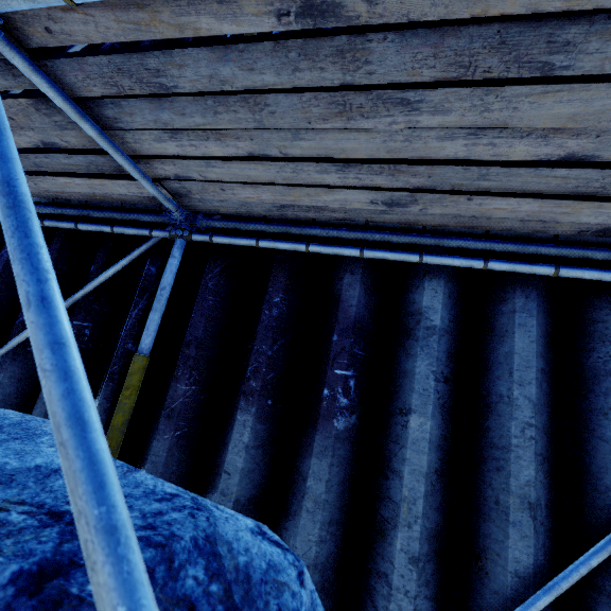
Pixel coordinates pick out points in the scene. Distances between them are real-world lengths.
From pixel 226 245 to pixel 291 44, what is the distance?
1.56 metres

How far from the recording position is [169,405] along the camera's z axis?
2.21 meters

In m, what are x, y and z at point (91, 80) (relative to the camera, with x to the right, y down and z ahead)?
(-0.88, -0.93, 1.38)

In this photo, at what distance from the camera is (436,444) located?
1.86 meters

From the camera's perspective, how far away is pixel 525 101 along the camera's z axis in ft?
3.58

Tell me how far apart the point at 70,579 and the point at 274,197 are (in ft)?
5.86

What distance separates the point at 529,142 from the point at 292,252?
4.79 feet

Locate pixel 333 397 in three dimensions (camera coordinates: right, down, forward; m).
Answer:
(0.17, 0.53, 2.01)

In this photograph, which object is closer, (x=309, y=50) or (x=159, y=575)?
(x=159, y=575)

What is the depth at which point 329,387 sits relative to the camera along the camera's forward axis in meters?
2.03

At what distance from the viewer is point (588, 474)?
1.73 m

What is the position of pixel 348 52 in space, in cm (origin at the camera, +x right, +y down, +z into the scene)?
(14, -81, 105)

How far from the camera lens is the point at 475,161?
1.42 meters

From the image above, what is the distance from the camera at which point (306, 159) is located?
162 centimetres

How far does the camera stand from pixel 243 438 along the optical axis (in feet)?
6.73

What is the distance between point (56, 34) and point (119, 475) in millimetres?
1503

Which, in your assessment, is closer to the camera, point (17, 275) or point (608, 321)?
point (17, 275)

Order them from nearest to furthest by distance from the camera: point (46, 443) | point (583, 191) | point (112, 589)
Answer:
point (112, 589), point (46, 443), point (583, 191)

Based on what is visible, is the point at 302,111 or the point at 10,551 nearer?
the point at 10,551

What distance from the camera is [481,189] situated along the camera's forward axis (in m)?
1.55

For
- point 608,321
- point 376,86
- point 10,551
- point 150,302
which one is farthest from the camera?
point 150,302

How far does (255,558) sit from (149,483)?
1.00 feet

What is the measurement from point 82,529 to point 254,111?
4.71 feet
